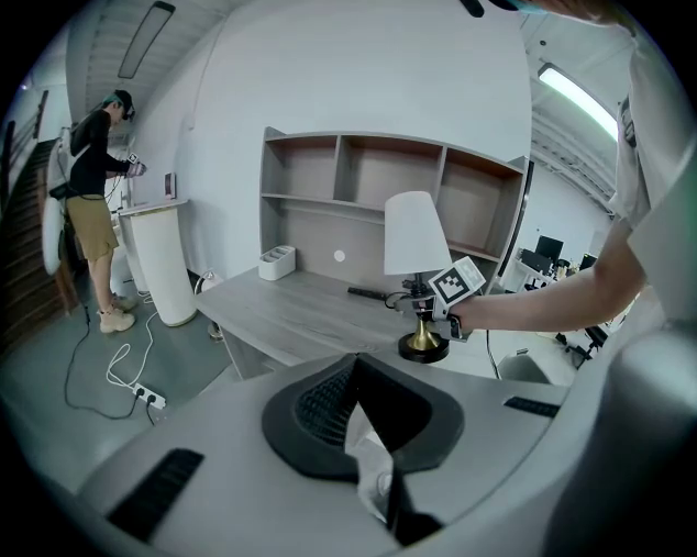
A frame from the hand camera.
Prompt: Distance, the point at 473,209 to the tabletop @ 296,310 in mm?
Response: 704mm.

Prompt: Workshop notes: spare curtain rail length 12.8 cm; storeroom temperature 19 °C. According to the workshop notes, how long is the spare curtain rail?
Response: 12.8 cm

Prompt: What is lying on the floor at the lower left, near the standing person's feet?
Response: It is a white power strip with cords attached.

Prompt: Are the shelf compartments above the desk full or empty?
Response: Empty

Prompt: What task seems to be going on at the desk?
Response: Someone seems to be placing or moving a table lamp on the desk.

